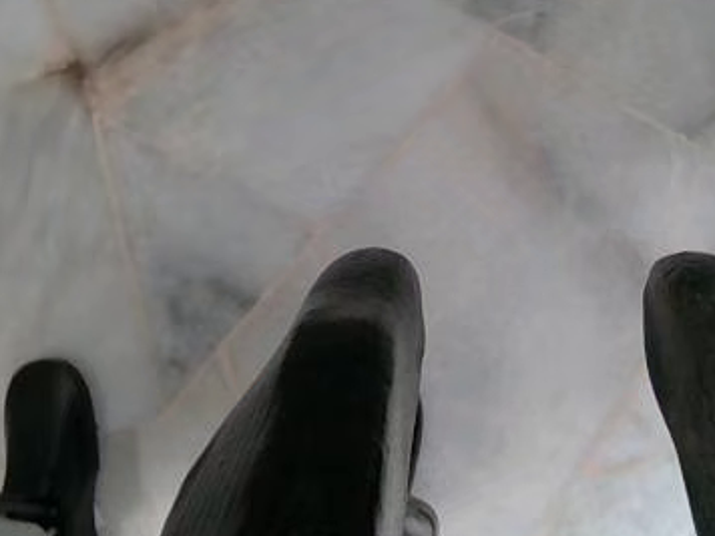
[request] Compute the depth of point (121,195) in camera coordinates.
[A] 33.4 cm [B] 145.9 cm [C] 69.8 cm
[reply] [C] 69.8 cm
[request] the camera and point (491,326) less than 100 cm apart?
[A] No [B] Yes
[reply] [B] Yes
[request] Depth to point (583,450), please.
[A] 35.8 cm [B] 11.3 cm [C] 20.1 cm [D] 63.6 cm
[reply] [D] 63.6 cm
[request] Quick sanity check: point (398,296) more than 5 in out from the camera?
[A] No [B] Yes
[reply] [A] No
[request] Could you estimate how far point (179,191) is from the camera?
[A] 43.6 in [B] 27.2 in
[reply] [B] 27.2 in
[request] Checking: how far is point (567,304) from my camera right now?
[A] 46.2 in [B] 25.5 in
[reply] [B] 25.5 in
